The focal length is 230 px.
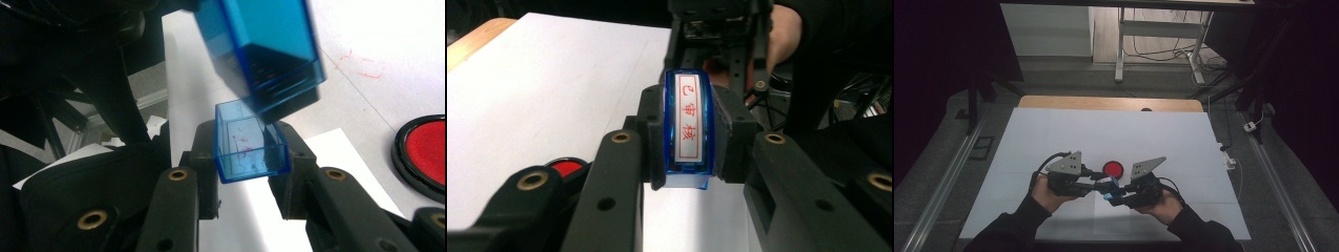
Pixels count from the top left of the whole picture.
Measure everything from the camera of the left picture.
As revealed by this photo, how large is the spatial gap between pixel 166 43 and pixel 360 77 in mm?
284

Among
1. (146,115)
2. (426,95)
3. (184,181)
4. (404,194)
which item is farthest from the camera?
(146,115)

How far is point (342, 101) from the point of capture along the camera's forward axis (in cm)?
21.7

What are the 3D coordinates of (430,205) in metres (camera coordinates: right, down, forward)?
(0.138, 0.053, 0.151)

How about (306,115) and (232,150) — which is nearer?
(232,150)

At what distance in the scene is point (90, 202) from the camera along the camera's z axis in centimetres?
21.3

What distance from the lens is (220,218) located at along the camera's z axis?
0.185 metres

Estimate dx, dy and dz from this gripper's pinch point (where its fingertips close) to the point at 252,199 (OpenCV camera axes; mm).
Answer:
(16, 54, 73)

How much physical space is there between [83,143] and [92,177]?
128.0 cm

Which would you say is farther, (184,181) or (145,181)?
(145,181)

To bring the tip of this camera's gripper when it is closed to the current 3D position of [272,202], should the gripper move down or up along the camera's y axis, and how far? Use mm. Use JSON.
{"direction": "down", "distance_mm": 55}

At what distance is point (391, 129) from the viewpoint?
0.188 m

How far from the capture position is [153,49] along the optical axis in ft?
4.197

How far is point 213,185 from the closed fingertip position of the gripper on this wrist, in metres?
0.039

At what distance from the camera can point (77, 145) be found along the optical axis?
131.8cm

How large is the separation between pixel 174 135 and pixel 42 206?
13.5cm

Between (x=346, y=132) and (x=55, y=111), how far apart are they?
4.788ft

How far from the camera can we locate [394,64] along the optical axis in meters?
0.225

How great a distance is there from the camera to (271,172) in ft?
0.250

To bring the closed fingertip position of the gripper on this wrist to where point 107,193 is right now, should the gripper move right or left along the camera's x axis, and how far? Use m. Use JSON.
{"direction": "left", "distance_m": 0.124}

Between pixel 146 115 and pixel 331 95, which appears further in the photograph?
pixel 146 115

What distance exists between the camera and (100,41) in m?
0.283

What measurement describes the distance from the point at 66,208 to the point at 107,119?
0.240 meters

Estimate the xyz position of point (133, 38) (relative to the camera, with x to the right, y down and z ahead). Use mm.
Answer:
(-121, -120, 312)

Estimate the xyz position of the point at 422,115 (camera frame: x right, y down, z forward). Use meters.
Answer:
(0.166, -0.008, 0.187)

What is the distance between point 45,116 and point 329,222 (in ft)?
4.863

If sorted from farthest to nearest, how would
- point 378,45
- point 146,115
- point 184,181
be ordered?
1. point 146,115
2. point 378,45
3. point 184,181
